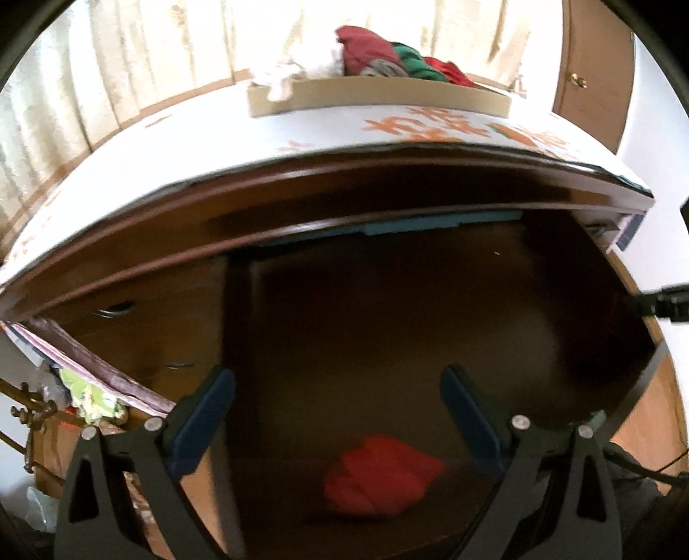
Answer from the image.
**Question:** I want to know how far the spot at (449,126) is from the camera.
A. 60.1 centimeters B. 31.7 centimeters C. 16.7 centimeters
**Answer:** C.

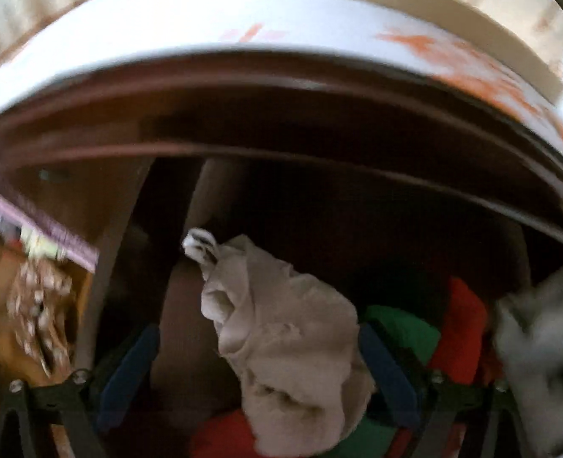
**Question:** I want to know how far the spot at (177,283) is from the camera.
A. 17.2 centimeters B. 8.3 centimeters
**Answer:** A.

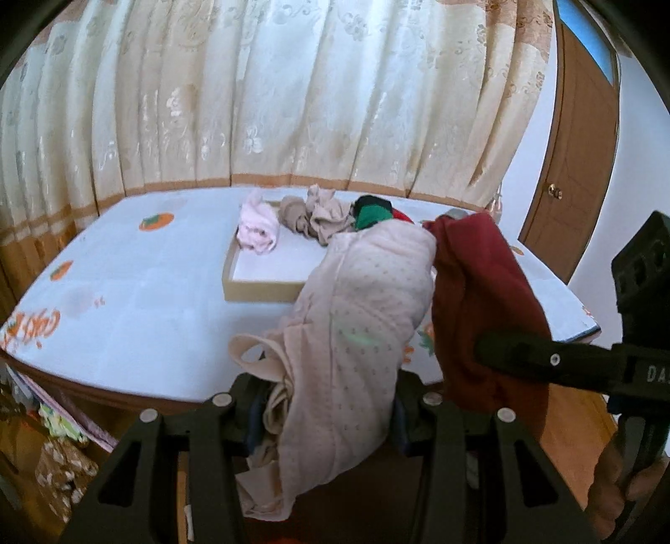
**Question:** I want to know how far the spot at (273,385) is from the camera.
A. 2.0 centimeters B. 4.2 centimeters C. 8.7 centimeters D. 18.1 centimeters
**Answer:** C.

